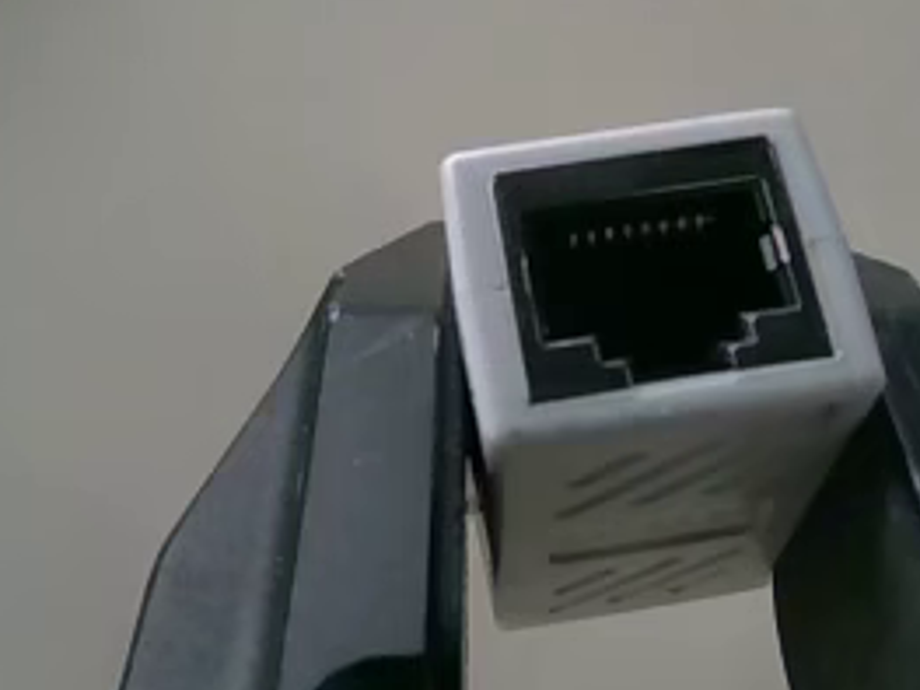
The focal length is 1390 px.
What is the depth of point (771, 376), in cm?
7.0
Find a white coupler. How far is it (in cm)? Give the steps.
Position in the image: (648, 373)
Opposite edges: (469, 391), (868, 337)
Size in the image = √((868 − 469)² + (391 − 337)²) = 403 px
Actual size ≈ 2.1 cm
Depth = focal length × actual size ÷ size in the image = 1390 × 2.1 ÷ 403 = 7.2 cm
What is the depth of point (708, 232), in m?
0.076
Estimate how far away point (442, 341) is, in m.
0.075
